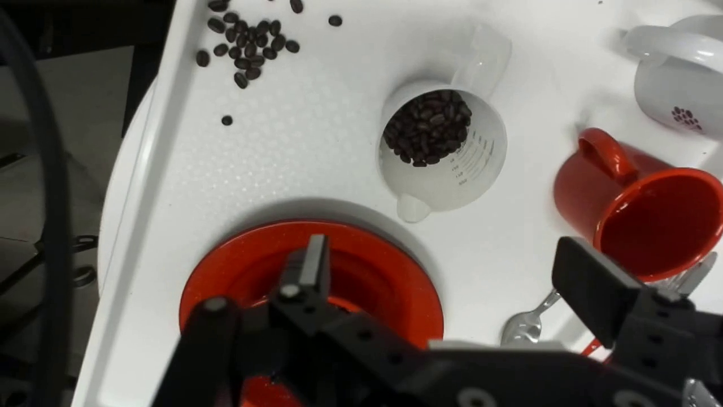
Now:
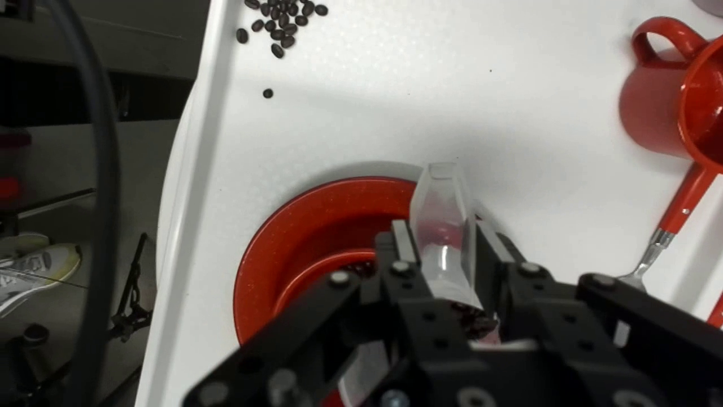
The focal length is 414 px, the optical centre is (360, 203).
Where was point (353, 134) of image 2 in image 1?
[311, 171]
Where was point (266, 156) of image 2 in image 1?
[220, 180]
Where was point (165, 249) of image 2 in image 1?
[109, 256]
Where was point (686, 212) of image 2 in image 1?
hidden
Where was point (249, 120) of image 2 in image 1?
[205, 144]
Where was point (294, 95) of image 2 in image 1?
[255, 126]
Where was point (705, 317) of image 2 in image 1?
[581, 347]
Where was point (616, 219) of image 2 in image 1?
[532, 268]
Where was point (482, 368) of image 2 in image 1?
on the gripper
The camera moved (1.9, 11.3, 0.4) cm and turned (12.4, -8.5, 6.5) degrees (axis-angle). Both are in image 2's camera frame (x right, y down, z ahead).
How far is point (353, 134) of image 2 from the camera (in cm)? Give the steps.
Same point in image 1: (311, 171)
Lens distortion: small
With the camera's turn undone = (311, 171) rotated by (-12.4, 8.5, -6.5) degrees = (374, 263)
Parallax in y = 263 - 134 = 129 px
Pixels from centre = 263 - 203 = 60 px
Depth = (focal length * move down - pixels from centre * move ahead) / parallax = (414 * 11.3 - 60 * 0.4) / 129 = (4678.2 - 24) / 129 = 4654.2 / 129 = 36.1 cm
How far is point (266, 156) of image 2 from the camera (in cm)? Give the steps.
Same point in image 1: (220, 180)
Lens distortion: small
With the camera's turn undone = (220, 180) rotated by (-12.4, 8.5, -6.5) degrees = (288, 282)
Parallax in y = 282 - 156 = 126 px
Pixels from centre = 282 - 203 = 79 px
Depth = (focal length * move down - pixels from centre * move ahead) / parallax = (414 * 11.3 - 79 * 0.4) / 126 = (4678.2 - 31.6) / 126 = 4646.6 / 126 = 36.9 cm
